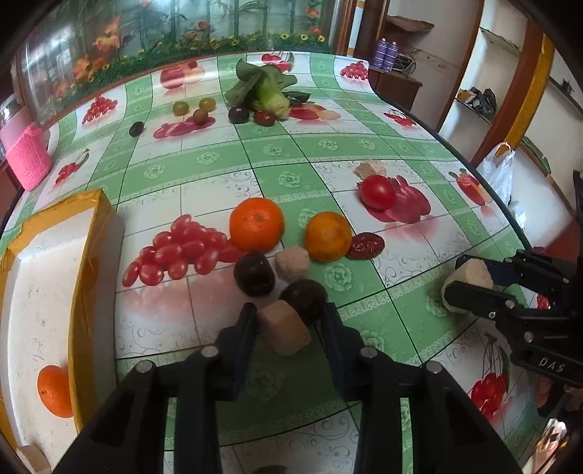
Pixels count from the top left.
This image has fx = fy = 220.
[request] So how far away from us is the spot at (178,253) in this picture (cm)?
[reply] The spot at (178,253) sits about 14.1 cm away.
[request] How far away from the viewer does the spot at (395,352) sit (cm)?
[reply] Around 11.8 cm.
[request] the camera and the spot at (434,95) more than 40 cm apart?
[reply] yes
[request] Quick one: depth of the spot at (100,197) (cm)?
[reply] 10.9 cm.
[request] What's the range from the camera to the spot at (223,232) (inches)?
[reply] Roughly 6.0 in.
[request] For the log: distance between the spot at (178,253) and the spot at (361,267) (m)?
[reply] Straight line: 0.126 m.
